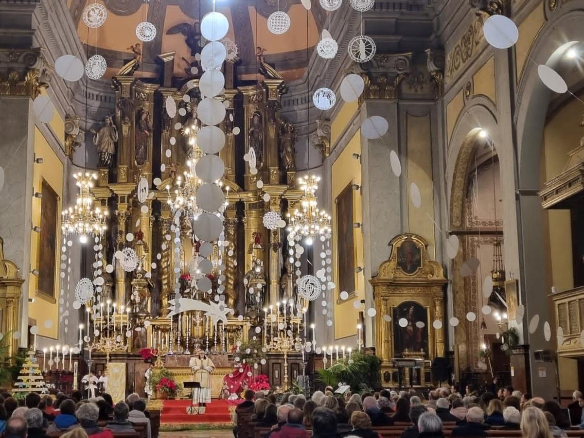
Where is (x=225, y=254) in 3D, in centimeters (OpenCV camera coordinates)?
(-159, 84, 2107)

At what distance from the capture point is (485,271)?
58.4 feet

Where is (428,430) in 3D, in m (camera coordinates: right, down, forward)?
(0.83, 1.29, 5.39)

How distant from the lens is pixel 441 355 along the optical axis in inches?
632

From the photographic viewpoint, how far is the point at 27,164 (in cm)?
1601

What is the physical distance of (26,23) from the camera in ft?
53.4

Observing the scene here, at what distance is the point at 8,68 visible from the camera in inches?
632

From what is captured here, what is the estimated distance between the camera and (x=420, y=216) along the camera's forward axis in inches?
657

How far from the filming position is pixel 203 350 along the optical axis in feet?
63.3

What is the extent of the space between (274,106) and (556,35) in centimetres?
1080

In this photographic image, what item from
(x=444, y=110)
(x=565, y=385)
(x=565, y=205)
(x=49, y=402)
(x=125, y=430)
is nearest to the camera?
(x=125, y=430)

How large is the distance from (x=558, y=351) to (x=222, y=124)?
517 inches

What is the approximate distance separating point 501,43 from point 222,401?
1050 cm

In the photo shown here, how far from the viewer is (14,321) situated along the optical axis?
1536 cm

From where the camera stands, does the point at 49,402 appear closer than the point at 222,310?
Yes

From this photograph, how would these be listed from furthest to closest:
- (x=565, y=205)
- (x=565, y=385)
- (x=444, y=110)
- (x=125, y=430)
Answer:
1. (x=444, y=110)
2. (x=565, y=385)
3. (x=565, y=205)
4. (x=125, y=430)

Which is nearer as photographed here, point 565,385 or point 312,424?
point 312,424

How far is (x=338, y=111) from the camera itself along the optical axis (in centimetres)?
2043

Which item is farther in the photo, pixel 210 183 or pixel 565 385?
pixel 565 385

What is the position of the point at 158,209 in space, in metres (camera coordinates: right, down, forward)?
(-3.32, -0.24, 21.70)

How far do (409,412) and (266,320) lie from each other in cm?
1274

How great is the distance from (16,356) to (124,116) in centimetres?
844

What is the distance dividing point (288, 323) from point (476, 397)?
32.6 ft
